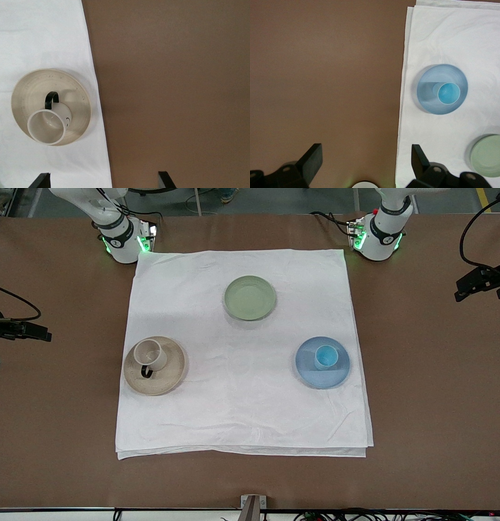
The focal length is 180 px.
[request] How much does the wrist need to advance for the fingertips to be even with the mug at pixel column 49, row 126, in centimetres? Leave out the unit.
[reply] 38.0
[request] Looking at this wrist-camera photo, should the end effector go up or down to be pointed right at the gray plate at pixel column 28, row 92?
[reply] up
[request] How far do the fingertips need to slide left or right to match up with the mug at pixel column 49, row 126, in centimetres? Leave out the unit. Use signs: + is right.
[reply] -18.5
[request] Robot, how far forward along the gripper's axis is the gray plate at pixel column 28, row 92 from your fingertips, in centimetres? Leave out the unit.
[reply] 35.9
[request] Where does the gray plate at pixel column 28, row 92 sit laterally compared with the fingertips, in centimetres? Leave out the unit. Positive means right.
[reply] -23.3
